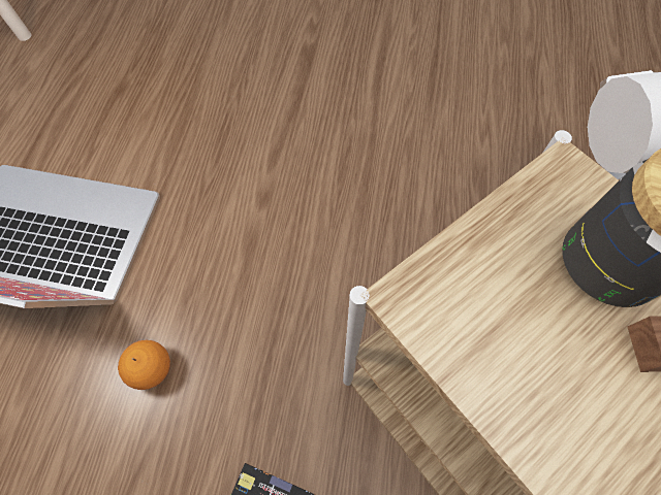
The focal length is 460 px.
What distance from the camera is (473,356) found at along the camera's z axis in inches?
11.93

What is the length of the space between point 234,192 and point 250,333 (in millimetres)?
259

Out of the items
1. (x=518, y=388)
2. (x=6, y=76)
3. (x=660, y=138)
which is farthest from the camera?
(x=6, y=76)

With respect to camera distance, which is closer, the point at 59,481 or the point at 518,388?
the point at 518,388

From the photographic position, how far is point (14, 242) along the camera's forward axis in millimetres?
758

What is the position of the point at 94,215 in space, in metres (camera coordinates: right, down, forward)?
(-0.403, -0.056, 0.780)

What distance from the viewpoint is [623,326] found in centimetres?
31.0

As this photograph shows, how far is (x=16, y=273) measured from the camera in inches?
28.95

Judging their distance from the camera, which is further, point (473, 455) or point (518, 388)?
point (473, 455)

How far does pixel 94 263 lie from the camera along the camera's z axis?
2.428 ft

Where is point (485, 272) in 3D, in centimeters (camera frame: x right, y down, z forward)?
(11.2, 1.8, 32.8)

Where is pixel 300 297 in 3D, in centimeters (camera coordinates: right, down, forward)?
(-4.8, 8.0, 72.5)

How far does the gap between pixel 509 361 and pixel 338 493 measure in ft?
1.35

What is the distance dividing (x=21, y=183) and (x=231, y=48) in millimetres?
481

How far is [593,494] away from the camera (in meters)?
0.27

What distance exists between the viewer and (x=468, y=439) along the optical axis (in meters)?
0.45

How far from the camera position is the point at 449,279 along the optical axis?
32.6 centimetres

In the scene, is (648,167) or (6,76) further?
(6,76)

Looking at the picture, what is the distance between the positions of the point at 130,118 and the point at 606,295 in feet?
2.83

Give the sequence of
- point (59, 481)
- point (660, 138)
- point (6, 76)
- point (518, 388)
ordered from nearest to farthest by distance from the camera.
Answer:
point (518, 388) < point (660, 138) < point (59, 481) < point (6, 76)

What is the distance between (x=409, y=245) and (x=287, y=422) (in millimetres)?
336

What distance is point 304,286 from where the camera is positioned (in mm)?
733

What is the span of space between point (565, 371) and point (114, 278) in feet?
2.17
